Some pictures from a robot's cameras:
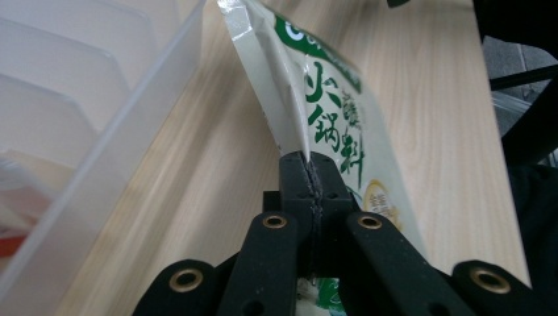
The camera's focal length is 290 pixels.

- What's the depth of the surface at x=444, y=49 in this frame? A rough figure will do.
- Looks like 254 mm.
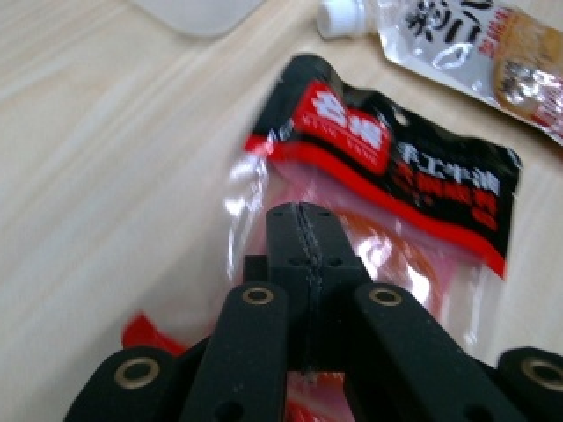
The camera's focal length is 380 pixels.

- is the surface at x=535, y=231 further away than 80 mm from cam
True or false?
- true
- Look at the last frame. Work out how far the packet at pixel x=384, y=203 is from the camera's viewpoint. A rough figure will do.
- Close to 150 mm.
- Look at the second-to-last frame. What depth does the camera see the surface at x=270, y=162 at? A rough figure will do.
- Maybe 167 mm.
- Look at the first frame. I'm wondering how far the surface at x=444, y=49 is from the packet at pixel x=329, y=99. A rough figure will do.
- My estimate is 185 mm.
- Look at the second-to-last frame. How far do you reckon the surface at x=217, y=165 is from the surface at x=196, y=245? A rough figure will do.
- Around 45 mm.
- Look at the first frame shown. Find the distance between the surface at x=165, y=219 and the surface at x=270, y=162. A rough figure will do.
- Somewhere around 64 mm.
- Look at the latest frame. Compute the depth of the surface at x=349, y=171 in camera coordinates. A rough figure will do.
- Maybe 148 mm.
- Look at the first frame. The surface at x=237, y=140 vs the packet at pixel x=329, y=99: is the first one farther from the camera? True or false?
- true
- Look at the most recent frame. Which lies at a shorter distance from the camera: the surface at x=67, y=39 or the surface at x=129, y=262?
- The closer one is the surface at x=129, y=262.
